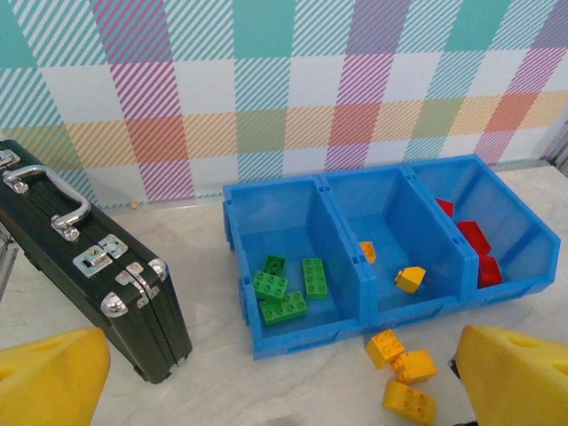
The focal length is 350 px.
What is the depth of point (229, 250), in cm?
58.7
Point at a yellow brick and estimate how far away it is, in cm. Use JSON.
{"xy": [383, 348], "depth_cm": 44.8}
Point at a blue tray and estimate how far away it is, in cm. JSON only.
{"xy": [318, 215], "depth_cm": 54.6}
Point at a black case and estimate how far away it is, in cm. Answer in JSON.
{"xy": [113, 279], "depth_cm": 29.5}
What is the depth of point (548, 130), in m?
0.79
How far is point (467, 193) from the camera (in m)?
0.64
